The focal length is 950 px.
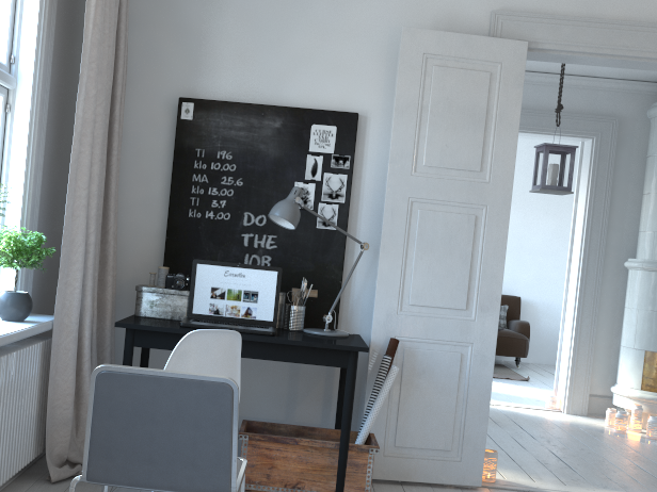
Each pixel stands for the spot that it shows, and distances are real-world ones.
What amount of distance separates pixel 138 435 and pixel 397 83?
2.75 meters

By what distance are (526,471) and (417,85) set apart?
2364 mm

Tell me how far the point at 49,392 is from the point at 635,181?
5.67m

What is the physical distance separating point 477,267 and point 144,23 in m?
2.18

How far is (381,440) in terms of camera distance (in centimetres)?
489

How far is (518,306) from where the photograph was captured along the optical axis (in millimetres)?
11897

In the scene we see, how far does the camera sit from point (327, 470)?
14.6 feet

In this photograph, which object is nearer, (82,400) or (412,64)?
(82,400)

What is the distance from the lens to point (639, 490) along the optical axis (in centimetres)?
544

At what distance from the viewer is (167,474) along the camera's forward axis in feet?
8.84

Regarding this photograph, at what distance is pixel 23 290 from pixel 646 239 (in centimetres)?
533

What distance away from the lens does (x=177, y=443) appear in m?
2.67

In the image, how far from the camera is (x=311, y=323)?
498cm

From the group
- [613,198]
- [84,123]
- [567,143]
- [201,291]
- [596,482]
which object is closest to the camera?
[84,123]

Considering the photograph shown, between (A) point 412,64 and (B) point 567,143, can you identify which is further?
(B) point 567,143

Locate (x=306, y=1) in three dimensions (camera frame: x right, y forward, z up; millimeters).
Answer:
(-119, 5043, 1291)

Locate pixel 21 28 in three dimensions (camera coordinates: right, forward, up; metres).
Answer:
(-1.35, 4.11, 0.96)

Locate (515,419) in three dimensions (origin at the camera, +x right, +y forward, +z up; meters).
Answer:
(1.46, 7.51, -1.36)

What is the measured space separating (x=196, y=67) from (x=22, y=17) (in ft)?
3.68

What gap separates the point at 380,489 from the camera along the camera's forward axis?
4782 millimetres

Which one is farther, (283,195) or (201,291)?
(283,195)

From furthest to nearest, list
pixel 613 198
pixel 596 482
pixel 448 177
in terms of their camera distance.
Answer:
pixel 613 198
pixel 596 482
pixel 448 177

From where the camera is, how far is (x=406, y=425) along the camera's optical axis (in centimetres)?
492
